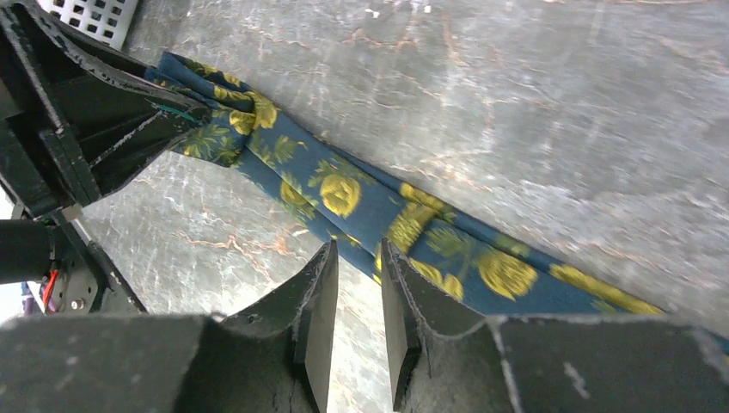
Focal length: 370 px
The distance from the gripper fingertips to the white basket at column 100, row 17 is what, in inches? Digits only. 12.3
